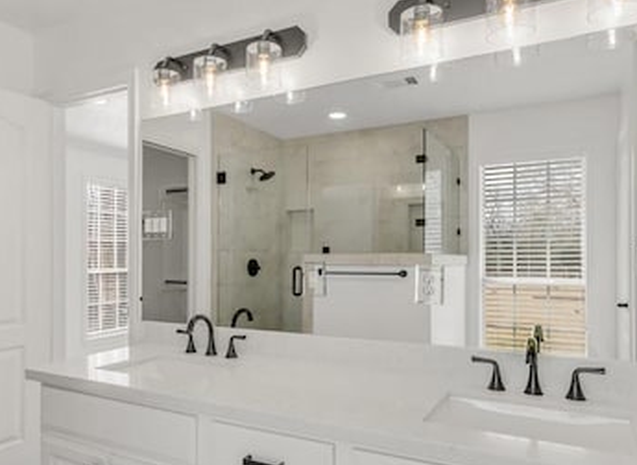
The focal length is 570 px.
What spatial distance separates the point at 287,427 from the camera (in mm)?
1544

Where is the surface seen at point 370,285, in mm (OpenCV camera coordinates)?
(183, 198, 2180)

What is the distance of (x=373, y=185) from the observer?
219 centimetres

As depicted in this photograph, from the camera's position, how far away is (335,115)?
7.38 feet

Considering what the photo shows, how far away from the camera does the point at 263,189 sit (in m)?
2.40

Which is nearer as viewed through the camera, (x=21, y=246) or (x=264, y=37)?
(x=264, y=37)

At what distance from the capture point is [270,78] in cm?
239

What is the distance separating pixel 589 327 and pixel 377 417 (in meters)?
0.79

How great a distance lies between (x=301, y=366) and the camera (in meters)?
2.16

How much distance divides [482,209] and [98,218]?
12.5 feet

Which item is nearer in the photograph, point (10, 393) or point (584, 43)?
point (584, 43)

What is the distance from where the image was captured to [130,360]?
7.38 ft

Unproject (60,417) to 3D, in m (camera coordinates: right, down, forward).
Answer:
(-0.94, 0.68, 1.97)

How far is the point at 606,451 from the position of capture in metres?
1.45

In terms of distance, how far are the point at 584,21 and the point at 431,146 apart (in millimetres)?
586

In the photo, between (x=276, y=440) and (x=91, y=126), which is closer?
(x=276, y=440)

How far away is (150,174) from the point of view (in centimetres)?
263

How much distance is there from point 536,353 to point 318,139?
109 centimetres

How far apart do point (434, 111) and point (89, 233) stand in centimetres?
367

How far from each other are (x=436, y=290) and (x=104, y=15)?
85.6 inches

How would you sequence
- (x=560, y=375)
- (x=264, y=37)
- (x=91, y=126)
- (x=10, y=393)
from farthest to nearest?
(x=91, y=126)
(x=10, y=393)
(x=264, y=37)
(x=560, y=375)

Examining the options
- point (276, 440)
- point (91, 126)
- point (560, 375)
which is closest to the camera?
point (276, 440)

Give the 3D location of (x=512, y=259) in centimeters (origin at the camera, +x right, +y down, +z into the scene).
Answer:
(63, 9, 199)
